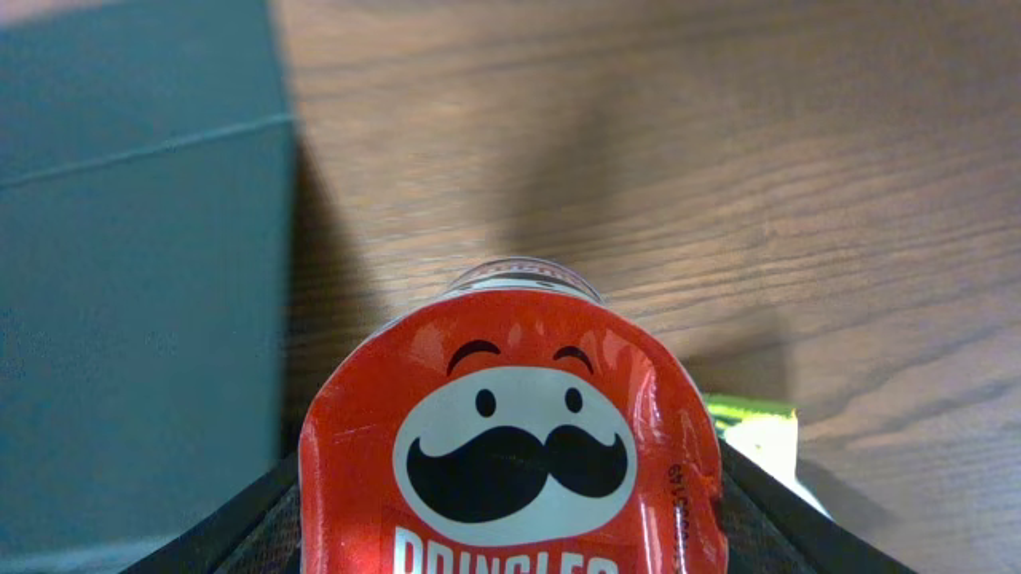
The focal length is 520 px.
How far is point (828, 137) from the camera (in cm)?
22.4
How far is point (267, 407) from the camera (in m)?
0.191
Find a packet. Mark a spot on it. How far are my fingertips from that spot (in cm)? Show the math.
Where the fingertips would meet: at (504, 474), depth ≈ 9.5 cm
Packet: at (508, 448), depth ≈ 7.0 cm
Ahead = object depth - fingertip depth = 7.0 - 9.5 = -2.5 cm
Right of the fingertips ≈ 0.1 cm
Down from the fingertips ≈ -1.3 cm
Straight-line distance = √(ahead² + right² + down²) = √((-2.5)² + 0.1² + (-1.3)²) = 2.8 cm
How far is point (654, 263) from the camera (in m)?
0.236
